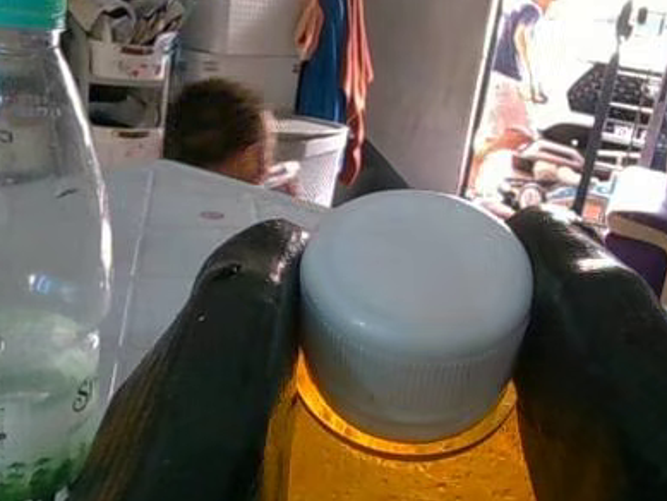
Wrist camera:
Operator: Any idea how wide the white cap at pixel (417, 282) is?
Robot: ~2.5 centimetres
